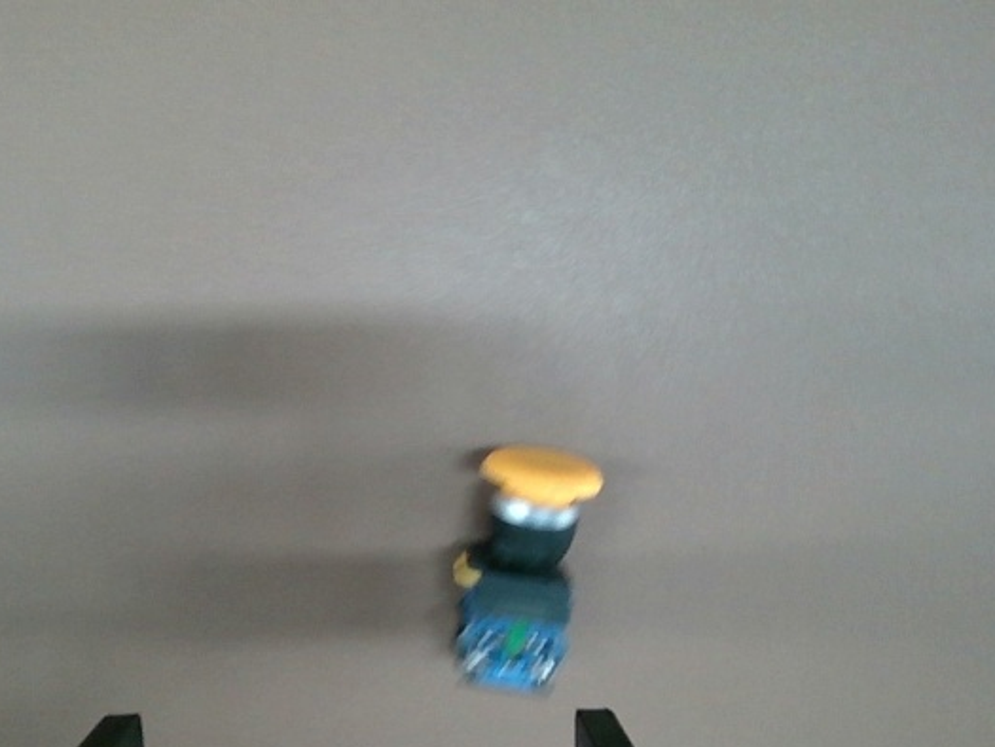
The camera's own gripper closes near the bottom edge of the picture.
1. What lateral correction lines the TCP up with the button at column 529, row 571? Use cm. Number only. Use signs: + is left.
-5.1
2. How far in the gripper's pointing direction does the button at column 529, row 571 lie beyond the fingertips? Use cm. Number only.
8.0
